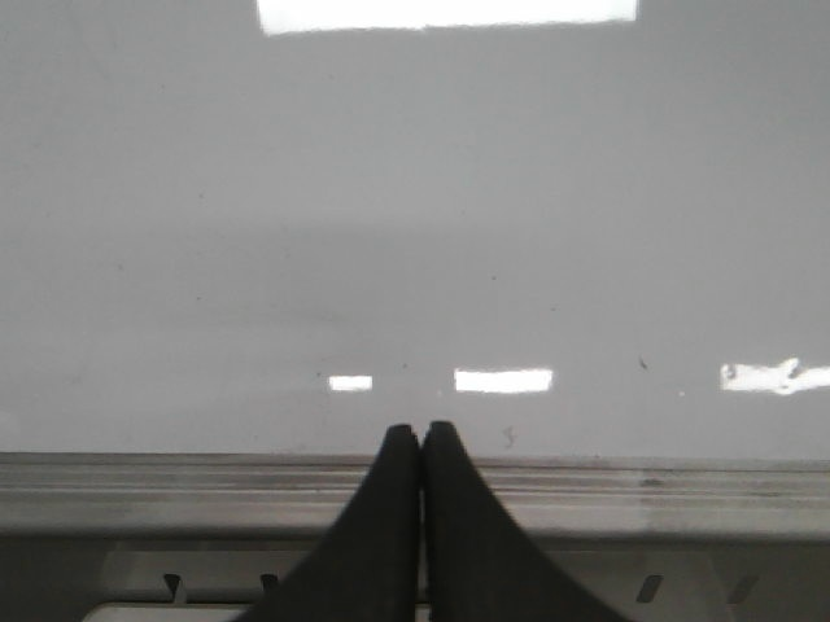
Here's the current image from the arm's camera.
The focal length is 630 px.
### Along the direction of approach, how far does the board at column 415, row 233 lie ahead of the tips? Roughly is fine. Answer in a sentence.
The approach-axis offset between the TCP and the board at column 415, row 233 is 3 inches.

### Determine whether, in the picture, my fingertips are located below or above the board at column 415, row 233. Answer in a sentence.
In the picture, the fingertips are below the board at column 415, row 233.

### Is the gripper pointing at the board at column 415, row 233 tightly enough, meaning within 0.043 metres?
Yes.

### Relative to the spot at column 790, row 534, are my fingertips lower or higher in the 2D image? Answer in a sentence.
The fingertips are higher in the 2D image.

